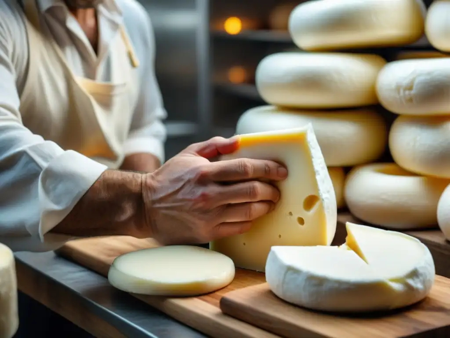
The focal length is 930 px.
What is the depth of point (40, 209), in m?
1.320
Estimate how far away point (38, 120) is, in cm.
162.9
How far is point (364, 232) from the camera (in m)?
1.283
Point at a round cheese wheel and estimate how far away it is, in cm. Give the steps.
Location: (329, 131)
Endpoints: (241, 116), (387, 142)
Apparent size = sqrt((387 - 241)**2 + (142 - 116)**2) = 148 px
Actual size ~ 24.0 cm
Depth = focal length * actual size / apparent size = 930 * 24.0 / 148 = 150.8 cm
